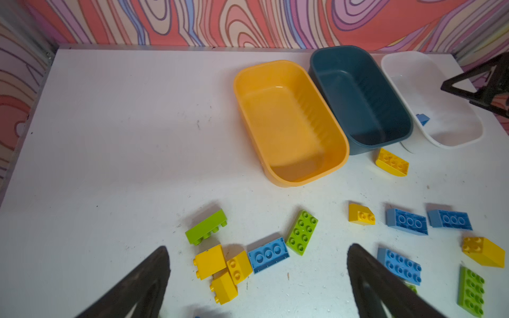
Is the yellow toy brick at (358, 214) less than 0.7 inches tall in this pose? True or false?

false

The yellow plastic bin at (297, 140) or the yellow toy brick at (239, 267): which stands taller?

the yellow plastic bin

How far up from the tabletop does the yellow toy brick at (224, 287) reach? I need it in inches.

1.2 inches

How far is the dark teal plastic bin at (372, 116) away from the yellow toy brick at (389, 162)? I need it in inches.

4.7 inches

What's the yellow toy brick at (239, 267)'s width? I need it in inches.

1.4 inches

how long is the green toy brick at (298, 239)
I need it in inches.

2.5 inches

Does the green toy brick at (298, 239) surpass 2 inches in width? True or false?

false

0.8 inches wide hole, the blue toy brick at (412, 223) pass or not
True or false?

false

